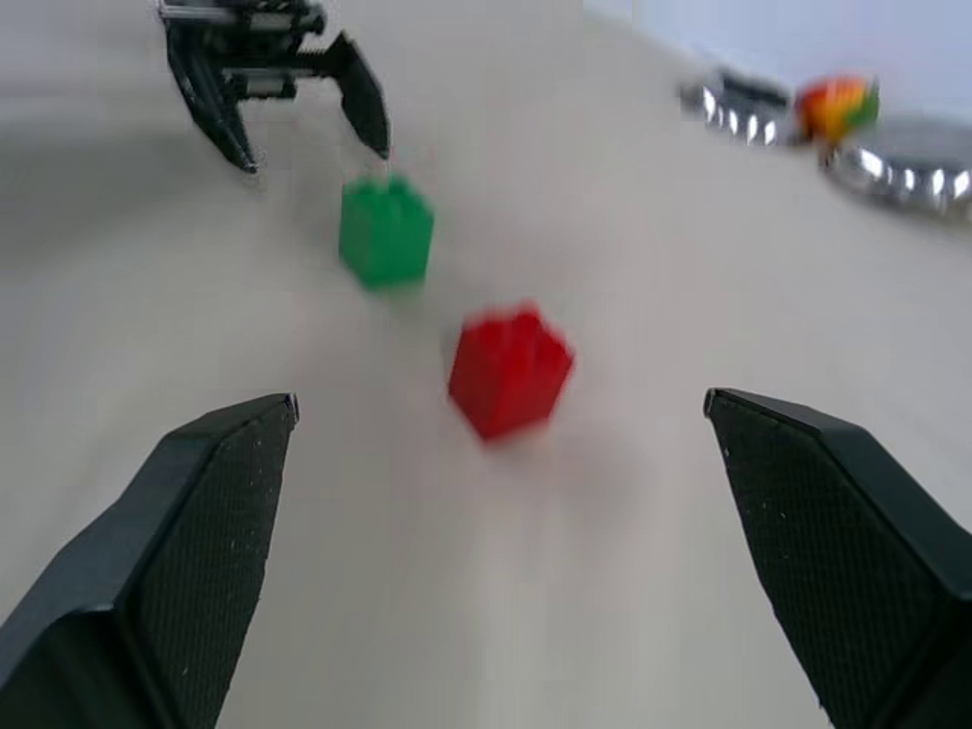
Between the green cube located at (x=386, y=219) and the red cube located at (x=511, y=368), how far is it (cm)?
9.2
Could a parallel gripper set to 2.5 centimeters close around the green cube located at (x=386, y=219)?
No.
